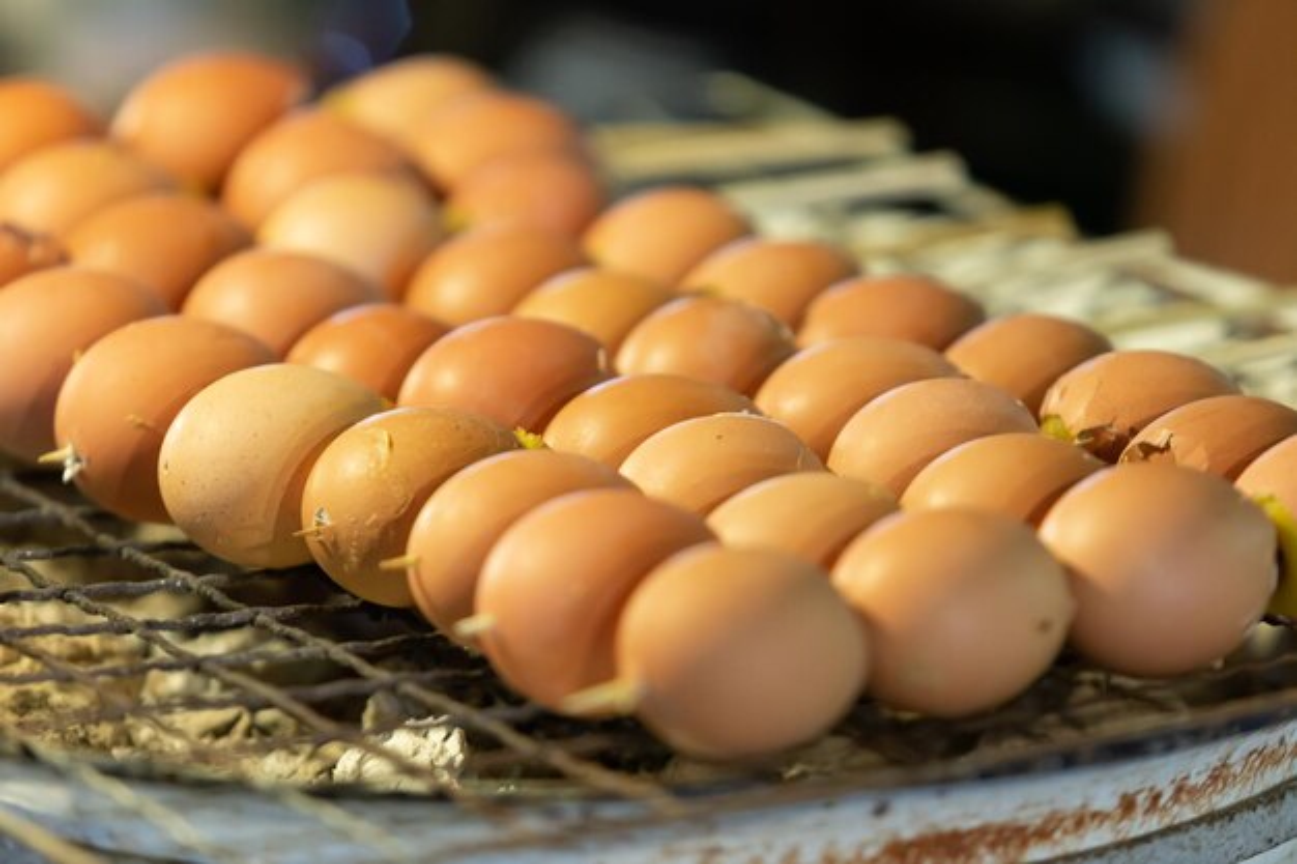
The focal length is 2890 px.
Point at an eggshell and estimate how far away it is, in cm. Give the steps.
Position in the image: (1161, 566)
Endpoints: (1051, 510), (1260, 616)
Apparent size = sqrt((1260 - 1051)^2 + (616 - 510)^2) = 234 px
Actual size ≈ 5.0 cm
Distance from the camera = focal length * actual size / apparent size = 2890 * 5.0 / 234 = 61.8 cm
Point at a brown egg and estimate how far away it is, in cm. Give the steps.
Position in the image: (740, 653)
Endpoints: (618, 641), (867, 664)
Apparent size = sqrt((867 - 618)^2 + (664 - 641)^2) = 250 px
Actual size ≈ 5.0 cm
Distance from the camera = focal length * actual size / apparent size = 2890 * 5.0 / 250 = 57.8 cm
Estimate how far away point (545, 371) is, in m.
0.71
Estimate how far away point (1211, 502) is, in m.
0.62
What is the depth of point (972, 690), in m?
0.60
